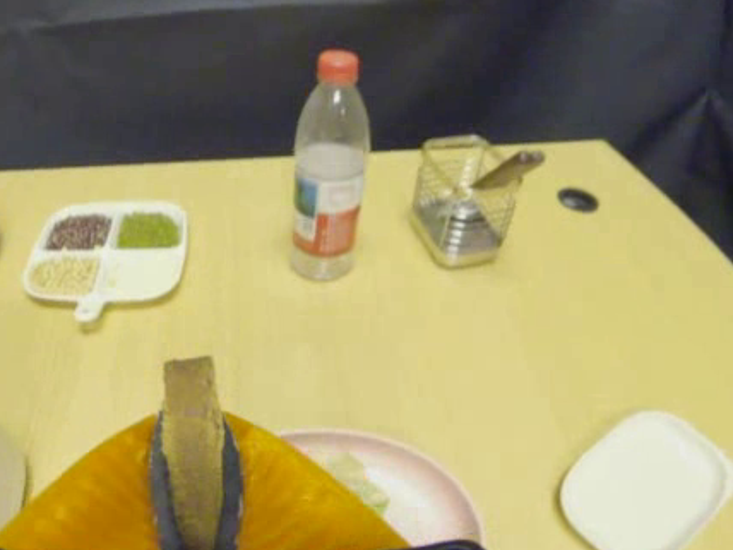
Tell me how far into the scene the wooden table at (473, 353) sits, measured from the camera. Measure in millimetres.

Its depth is about 473mm.

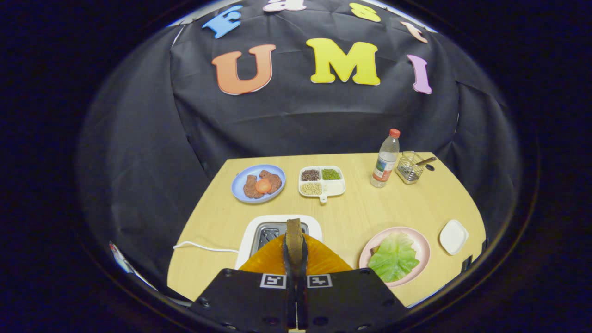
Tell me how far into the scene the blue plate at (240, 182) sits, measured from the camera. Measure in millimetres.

Its depth is about 528mm.

